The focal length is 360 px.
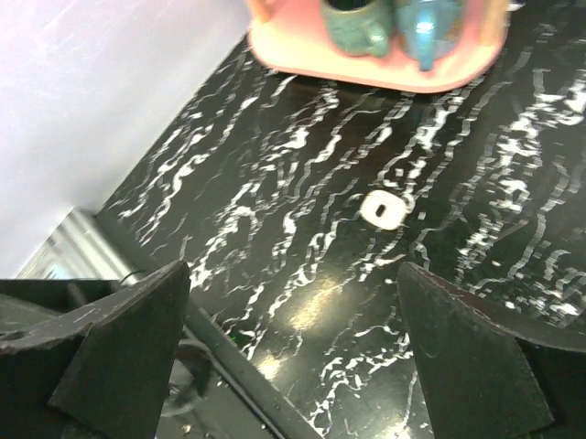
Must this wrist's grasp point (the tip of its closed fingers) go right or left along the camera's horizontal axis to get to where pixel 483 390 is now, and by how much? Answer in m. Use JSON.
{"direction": "right", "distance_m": 0.045}

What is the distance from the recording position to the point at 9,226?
59.5 cm

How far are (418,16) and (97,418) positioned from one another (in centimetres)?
46.1

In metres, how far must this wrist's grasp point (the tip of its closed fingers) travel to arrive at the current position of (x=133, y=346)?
0.069

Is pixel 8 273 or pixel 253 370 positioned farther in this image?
pixel 8 273

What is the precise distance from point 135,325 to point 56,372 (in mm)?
32

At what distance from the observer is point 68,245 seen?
0.640 metres

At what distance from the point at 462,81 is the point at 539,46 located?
0.118 m

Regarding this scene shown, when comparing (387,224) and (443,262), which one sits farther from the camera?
(387,224)

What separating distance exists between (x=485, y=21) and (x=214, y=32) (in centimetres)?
45.6

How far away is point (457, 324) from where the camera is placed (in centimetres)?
9.4

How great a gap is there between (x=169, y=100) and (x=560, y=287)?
663 millimetres

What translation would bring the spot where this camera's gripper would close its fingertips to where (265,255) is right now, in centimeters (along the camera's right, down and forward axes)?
(-4.2, 2.7, 36.5)

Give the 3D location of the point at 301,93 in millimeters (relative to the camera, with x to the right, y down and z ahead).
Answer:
(8, -210, 581)

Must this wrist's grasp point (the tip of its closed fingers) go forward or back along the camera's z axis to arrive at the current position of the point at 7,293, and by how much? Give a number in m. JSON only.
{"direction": "forward", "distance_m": 0.025}

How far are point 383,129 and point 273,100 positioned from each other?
194 millimetres

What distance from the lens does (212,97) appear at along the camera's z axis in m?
0.639

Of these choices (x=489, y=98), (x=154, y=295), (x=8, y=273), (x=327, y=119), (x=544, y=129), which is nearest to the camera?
(x=154, y=295)

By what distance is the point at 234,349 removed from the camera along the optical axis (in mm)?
490

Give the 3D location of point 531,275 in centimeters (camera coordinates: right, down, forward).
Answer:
(26.8, 6.0, 40.5)

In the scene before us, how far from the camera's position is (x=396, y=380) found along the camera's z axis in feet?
1.363

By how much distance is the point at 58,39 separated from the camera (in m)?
0.496

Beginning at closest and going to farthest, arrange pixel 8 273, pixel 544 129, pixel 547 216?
1. pixel 547 216
2. pixel 544 129
3. pixel 8 273

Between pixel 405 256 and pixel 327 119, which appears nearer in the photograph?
pixel 405 256

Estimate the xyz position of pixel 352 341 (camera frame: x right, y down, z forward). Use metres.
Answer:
(0.069, 0.147, 0.444)

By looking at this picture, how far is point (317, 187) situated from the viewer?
52.2 centimetres

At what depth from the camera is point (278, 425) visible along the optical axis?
44.2cm
